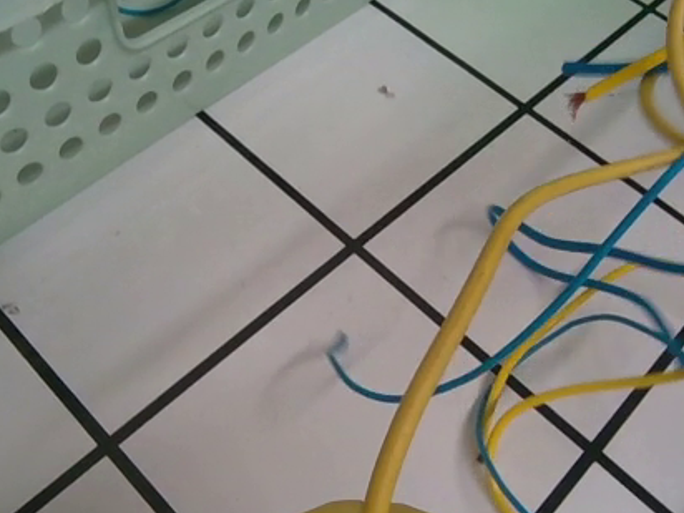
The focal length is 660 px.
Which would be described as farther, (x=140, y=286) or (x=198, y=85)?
(x=198, y=85)

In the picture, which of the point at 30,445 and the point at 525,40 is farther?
the point at 525,40

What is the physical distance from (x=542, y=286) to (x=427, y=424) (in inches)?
2.56

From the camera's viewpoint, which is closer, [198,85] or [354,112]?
[198,85]

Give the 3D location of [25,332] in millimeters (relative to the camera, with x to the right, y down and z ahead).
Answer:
(-96, 23, 200)

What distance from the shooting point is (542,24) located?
0.298 metres

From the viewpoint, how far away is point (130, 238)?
0.725 ft

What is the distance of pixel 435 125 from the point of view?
0.259 metres

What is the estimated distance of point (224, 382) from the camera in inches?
7.70

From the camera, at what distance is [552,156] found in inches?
10.02

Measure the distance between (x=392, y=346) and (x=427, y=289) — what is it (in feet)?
0.081

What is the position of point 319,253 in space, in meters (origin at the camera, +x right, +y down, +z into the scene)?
(-0.007, -0.001, 0.223)

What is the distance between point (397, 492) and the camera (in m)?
0.181

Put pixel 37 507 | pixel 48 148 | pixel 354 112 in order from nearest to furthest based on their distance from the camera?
pixel 37 507
pixel 48 148
pixel 354 112

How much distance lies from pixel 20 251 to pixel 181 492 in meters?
0.097

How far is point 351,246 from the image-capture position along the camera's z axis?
0.226m

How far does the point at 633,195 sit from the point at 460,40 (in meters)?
0.100

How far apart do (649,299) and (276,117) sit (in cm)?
15.1

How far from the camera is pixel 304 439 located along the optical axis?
0.188 meters

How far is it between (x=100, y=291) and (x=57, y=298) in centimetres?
1.3

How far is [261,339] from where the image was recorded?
20.4cm

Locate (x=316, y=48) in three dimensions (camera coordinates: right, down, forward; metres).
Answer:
(-0.010, -0.085, 0.277)

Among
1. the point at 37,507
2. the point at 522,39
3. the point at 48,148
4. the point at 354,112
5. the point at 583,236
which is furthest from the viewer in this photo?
the point at 522,39
